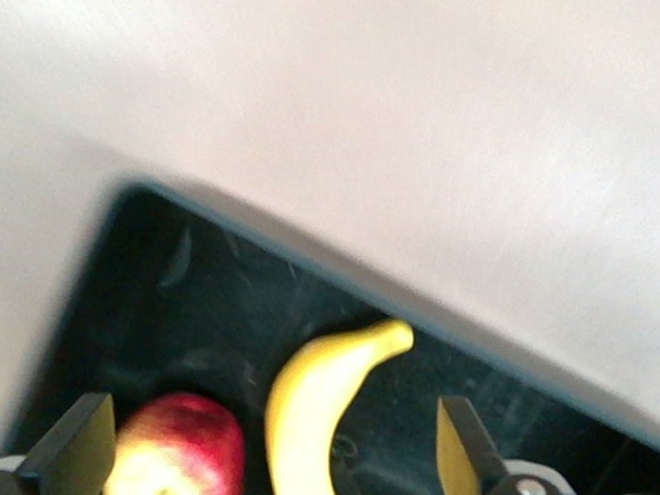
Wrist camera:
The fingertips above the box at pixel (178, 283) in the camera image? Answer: no
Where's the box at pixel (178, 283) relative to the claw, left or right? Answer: left
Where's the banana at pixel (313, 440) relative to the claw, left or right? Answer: right
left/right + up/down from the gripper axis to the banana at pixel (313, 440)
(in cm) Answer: right 1, then down 6
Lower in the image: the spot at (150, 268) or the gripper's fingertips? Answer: the gripper's fingertips
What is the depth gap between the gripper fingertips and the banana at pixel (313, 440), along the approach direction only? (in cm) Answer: 12
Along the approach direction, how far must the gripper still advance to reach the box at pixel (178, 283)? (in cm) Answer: 15
